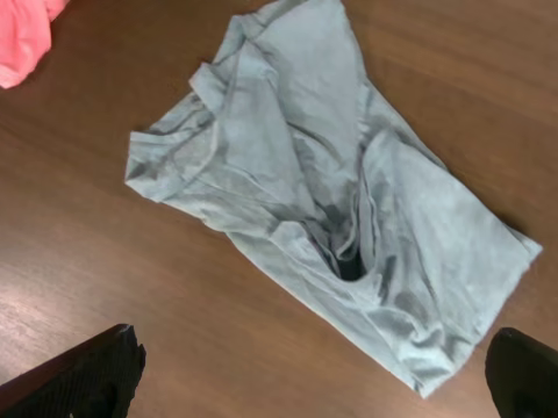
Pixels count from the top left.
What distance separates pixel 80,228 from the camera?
18.3 inches
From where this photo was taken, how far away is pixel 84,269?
18.1 inches
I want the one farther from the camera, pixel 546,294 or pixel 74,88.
pixel 74,88
